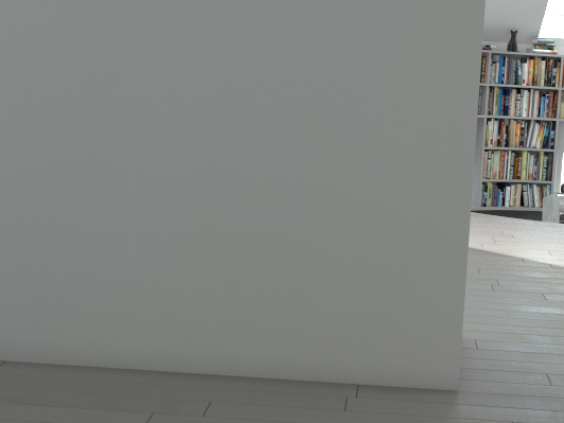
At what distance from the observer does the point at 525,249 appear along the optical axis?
6.03 meters

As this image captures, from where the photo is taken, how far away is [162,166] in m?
3.42

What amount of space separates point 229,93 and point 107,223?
0.65 m

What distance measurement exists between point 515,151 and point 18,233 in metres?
8.80

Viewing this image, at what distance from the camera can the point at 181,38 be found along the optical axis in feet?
10.9

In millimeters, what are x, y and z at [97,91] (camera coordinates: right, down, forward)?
(-653, -428, 3404)

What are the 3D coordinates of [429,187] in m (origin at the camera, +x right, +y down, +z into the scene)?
(0.52, -0.09, 3.31)

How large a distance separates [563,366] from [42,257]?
2.04m

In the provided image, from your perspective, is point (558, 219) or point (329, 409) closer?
point (329, 409)

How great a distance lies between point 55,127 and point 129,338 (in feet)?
2.65

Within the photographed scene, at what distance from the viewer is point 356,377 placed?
3.45 m

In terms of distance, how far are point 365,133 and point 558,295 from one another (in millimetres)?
2067

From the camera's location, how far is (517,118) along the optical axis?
11.1 m

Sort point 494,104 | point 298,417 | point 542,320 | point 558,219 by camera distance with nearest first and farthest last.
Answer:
point 298,417 < point 542,320 < point 558,219 < point 494,104

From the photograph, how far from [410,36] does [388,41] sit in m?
0.08

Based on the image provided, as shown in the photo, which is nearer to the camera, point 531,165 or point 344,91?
point 344,91

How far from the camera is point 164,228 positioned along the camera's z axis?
136 inches

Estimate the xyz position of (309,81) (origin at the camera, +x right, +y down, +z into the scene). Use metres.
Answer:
(0.10, -0.46, 3.30)

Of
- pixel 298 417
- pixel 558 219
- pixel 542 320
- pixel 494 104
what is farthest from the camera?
pixel 494 104

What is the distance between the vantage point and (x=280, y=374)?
349cm

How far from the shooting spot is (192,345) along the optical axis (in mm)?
3509

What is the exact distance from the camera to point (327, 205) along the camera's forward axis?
11.0 ft

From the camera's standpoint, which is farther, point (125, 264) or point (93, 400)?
point (125, 264)
